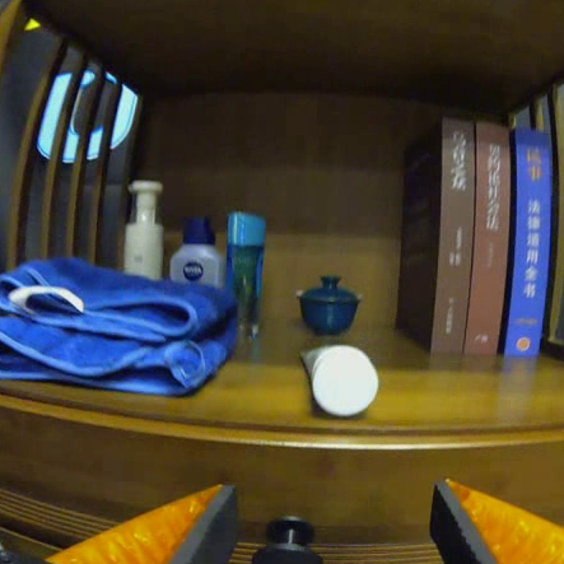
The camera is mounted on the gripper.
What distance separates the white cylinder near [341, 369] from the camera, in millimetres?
221 mm
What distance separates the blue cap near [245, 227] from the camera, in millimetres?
390 mm
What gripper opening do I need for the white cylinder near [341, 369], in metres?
0.036 m
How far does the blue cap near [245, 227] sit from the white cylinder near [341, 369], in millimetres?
235 mm
